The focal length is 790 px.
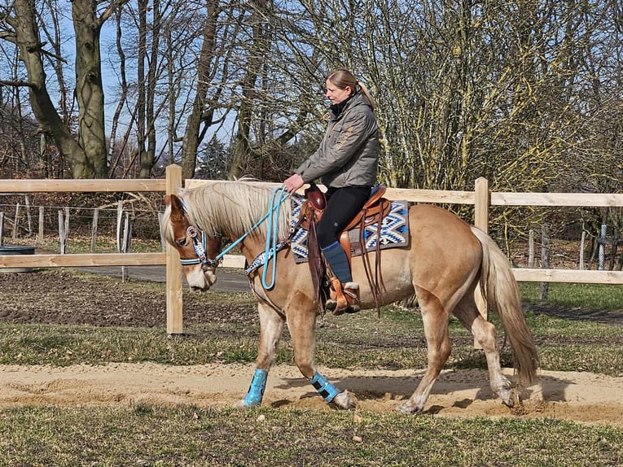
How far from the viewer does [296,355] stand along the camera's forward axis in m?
5.86

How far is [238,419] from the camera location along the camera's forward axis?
5.52 metres

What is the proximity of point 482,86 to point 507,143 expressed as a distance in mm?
1132

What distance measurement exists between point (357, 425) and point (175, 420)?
4.07ft

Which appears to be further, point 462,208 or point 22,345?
point 462,208

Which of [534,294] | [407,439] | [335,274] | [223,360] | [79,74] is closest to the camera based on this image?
[407,439]

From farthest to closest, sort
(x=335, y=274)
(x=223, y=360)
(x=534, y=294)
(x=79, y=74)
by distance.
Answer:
(x=79, y=74), (x=534, y=294), (x=223, y=360), (x=335, y=274)

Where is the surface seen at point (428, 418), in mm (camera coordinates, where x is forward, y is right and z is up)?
(5680, 838, -1324)

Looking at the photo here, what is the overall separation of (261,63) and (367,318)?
4.92 metres

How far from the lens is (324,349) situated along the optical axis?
8820 millimetres

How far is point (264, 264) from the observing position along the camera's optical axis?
595 centimetres

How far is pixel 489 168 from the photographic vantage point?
13.6 m

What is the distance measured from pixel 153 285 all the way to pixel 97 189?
8.59 m

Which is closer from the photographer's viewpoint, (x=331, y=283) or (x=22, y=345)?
(x=331, y=283)

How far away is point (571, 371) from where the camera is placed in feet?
26.4

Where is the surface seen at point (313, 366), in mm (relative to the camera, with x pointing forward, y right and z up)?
(5895, 18, -988)

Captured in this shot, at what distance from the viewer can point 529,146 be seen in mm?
13564

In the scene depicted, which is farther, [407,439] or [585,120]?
[585,120]

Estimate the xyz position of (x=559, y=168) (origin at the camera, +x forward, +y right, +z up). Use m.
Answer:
(13.73, 4.29, 1.13)

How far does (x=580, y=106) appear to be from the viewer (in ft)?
44.2

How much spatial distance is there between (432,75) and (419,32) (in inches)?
29.0

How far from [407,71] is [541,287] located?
6.70 m

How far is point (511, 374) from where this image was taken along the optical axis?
7.76 meters
